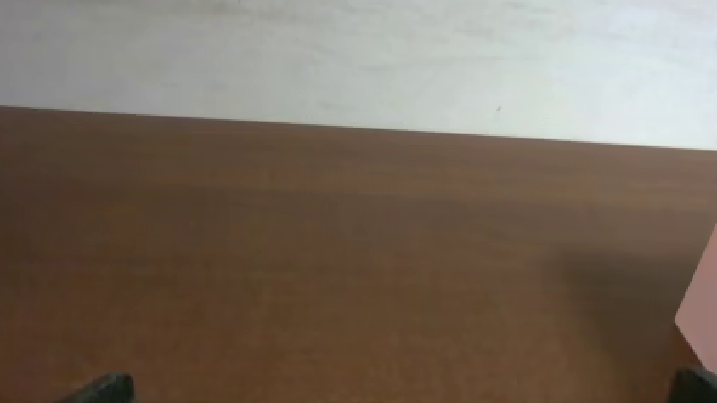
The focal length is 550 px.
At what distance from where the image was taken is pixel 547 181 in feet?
1.73

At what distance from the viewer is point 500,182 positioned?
1.703 feet

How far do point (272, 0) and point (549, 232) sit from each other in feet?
1.14

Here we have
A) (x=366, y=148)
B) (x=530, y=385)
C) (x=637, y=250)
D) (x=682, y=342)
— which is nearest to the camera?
(x=530, y=385)

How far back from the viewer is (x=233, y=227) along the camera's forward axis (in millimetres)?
442

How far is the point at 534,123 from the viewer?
0.60 metres

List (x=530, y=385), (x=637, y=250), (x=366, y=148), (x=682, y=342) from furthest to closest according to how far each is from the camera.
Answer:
(x=366, y=148) → (x=637, y=250) → (x=682, y=342) → (x=530, y=385)

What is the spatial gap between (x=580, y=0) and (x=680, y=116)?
18.4 centimetres

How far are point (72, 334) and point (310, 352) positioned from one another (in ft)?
0.46

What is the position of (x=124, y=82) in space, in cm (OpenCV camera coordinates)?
(-24.2, -12.4, 60.1)

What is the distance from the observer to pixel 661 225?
46.5cm

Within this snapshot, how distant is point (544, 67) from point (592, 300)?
294mm

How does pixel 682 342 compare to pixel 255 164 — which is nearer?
pixel 682 342

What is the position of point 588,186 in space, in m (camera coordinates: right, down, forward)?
(0.225, -0.015, 0.519)

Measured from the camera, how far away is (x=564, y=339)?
343 mm

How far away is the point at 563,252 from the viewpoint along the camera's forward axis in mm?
424

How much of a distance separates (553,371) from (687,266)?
0.18 m

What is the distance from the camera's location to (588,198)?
0.50m

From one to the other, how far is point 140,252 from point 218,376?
0.451ft

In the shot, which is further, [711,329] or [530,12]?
[530,12]

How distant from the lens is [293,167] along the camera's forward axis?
1.738 feet

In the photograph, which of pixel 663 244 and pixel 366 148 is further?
pixel 366 148

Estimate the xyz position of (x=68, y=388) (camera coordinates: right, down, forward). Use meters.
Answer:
(-0.153, 0.099, 0.306)
